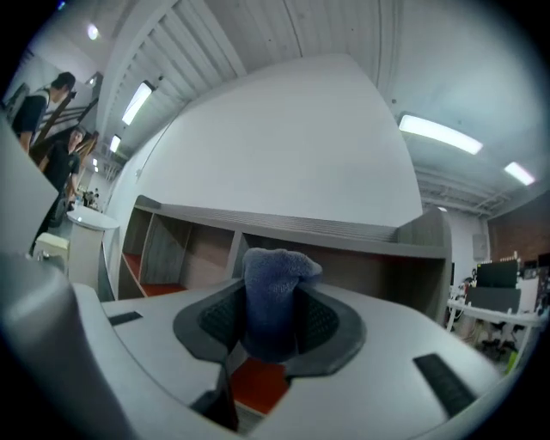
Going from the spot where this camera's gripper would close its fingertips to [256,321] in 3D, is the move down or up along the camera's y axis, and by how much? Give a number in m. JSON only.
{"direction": "down", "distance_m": 0.030}

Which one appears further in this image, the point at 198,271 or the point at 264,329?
the point at 198,271

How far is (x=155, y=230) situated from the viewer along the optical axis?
0.28 metres

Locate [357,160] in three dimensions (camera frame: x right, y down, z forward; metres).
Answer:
(0.211, -0.142, 0.280)

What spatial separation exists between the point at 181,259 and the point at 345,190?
0.52m

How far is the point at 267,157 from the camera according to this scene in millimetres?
379

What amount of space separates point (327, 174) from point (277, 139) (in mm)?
218

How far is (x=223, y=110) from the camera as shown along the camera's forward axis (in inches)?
25.78

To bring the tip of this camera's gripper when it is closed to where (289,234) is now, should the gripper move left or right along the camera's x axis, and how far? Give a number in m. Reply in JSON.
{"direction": "right", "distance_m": 0.024}

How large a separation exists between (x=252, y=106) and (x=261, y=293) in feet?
2.51

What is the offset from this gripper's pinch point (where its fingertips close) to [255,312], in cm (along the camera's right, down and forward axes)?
(-0.6, 2.0, -2.2)

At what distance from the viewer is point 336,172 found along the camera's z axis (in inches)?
11.40

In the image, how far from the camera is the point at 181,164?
23.22 inches

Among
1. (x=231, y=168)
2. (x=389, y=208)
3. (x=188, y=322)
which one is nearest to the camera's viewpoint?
(x=188, y=322)

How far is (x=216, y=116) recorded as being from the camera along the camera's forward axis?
650 mm

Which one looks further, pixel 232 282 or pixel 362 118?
pixel 362 118

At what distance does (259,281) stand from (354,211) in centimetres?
25.4

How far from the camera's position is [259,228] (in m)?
0.16

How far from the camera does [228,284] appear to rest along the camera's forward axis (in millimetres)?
89

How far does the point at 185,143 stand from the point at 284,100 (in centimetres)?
65.5

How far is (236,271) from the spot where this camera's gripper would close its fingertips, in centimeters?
6.7

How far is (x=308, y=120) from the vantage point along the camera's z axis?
37.7cm

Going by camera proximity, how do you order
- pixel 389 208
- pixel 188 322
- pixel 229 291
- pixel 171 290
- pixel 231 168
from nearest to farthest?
pixel 188 322, pixel 229 291, pixel 389 208, pixel 171 290, pixel 231 168

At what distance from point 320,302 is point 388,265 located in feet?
0.77

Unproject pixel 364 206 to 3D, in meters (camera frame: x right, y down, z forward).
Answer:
(0.196, -0.021, 0.245)

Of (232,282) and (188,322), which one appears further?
(232,282)

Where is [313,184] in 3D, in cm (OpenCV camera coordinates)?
(9.6, -7.7, 30.0)
